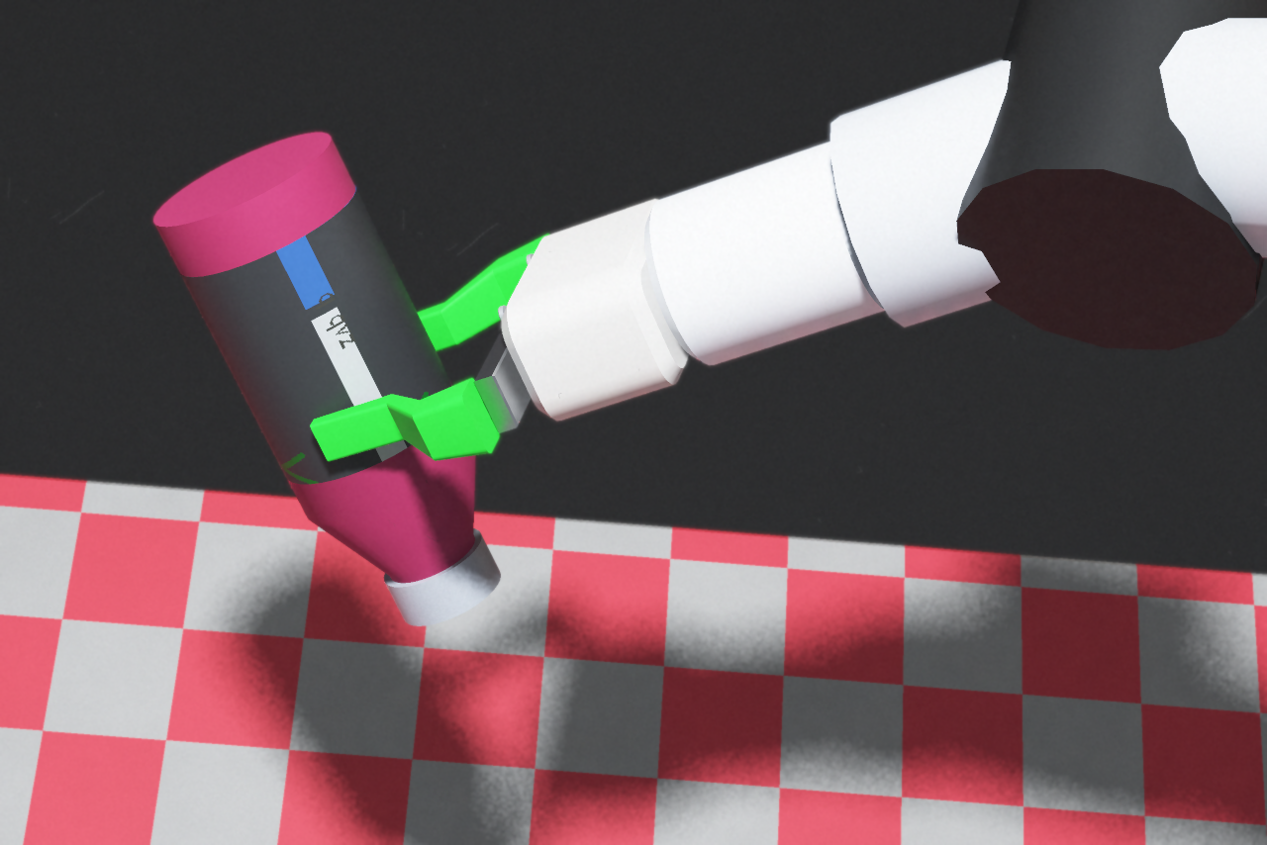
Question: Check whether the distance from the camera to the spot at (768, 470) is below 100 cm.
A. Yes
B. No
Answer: B

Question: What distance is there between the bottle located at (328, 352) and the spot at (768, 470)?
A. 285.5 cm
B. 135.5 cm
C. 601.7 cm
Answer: B

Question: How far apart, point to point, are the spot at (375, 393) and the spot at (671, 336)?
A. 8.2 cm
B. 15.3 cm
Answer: A

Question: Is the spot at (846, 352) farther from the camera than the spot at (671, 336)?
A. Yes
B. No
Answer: A

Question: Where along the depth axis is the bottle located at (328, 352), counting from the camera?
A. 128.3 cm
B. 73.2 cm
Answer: B

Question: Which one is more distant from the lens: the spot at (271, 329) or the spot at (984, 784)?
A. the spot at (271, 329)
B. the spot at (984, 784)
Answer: B

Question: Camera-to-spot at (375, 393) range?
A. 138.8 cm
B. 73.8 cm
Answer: B

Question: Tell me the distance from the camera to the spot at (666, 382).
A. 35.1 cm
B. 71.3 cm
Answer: B

